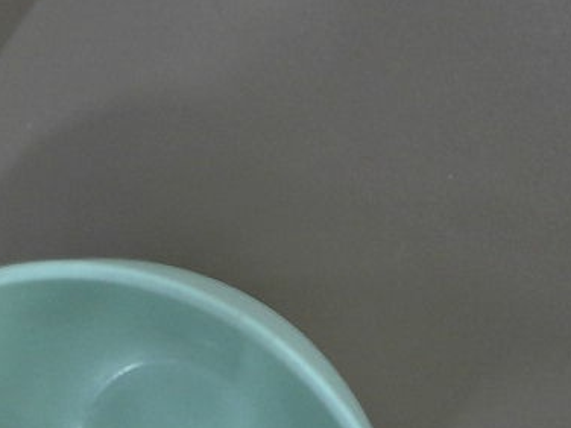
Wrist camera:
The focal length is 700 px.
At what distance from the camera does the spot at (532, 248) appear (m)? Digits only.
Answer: 0.173
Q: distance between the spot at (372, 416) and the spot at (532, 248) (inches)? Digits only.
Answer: 2.4
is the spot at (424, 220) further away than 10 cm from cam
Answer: yes
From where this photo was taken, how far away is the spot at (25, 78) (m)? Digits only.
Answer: 0.190
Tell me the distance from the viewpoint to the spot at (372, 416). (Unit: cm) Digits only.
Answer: 18.9
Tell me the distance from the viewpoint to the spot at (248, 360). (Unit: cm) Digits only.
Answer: 18.9
